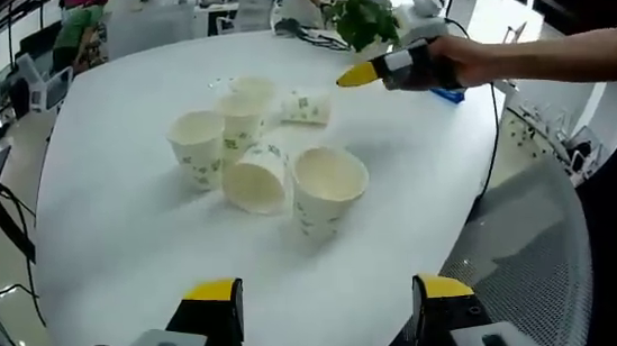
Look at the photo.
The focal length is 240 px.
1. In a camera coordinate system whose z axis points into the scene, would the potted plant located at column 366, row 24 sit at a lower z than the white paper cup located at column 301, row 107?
No.
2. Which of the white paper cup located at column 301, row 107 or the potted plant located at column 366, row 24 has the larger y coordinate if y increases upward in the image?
The potted plant.
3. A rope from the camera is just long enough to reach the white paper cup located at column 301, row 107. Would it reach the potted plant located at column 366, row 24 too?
No.
